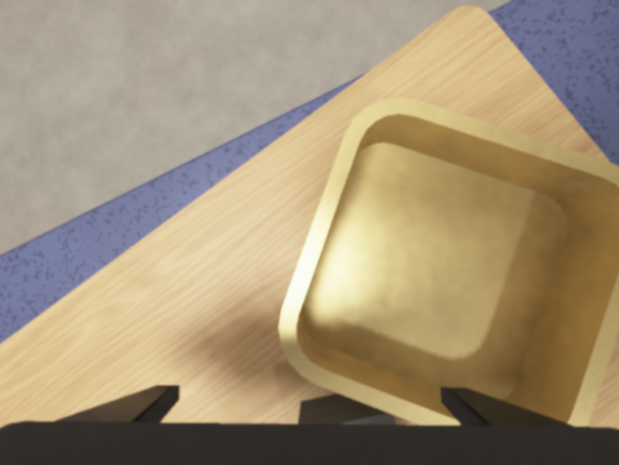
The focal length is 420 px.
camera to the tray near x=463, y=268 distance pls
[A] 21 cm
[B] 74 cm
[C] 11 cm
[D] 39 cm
A
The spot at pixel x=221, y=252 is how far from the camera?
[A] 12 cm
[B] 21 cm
B
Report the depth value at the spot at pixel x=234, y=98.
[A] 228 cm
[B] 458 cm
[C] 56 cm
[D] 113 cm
D
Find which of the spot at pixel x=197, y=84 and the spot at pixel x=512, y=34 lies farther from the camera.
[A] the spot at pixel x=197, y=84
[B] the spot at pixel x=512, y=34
A
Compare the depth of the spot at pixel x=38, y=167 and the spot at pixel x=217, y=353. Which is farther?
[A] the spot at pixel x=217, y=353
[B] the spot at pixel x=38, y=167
B
